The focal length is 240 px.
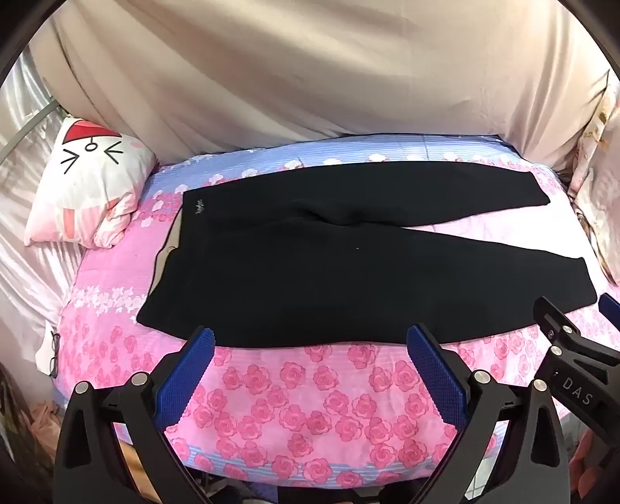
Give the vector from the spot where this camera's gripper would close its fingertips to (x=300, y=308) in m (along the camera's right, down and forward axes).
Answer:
(-0.015, 0.030, 0.189)

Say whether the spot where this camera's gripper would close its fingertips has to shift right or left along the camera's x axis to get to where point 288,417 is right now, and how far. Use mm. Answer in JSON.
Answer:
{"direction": "left", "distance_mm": 28}

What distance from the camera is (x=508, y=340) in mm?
251

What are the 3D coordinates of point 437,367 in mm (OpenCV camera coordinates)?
(49, 42, 79)

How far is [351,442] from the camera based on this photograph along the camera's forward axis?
0.728 feet

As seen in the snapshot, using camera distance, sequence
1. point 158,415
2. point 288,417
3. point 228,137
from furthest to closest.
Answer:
1. point 228,137
2. point 288,417
3. point 158,415

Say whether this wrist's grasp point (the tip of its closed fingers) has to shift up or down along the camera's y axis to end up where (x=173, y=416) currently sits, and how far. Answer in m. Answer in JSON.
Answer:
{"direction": "down", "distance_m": 0.022}

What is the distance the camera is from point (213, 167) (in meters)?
0.559

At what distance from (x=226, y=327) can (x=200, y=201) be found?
29.4 cm

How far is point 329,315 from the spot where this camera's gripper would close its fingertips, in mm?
186

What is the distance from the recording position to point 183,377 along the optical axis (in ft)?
0.250

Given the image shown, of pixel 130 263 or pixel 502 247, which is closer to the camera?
pixel 502 247

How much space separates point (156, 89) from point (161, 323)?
19.09 inches

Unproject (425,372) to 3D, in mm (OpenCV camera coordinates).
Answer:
(50, 49, 89)

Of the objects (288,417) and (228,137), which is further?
(228,137)

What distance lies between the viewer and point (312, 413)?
0.251 metres

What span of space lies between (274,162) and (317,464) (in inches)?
22.71

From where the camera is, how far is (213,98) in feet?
1.311

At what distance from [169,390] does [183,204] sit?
0.500 meters

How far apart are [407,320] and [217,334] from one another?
262 mm

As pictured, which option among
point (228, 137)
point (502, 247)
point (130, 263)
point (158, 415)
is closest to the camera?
point (158, 415)

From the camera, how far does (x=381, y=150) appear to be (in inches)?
19.88

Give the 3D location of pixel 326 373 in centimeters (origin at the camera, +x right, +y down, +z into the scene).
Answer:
(1.9, 14.1, 27.9)

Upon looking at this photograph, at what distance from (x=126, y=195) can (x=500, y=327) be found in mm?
822

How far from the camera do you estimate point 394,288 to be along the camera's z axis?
12.53 inches

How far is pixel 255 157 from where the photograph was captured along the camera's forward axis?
0.553 m
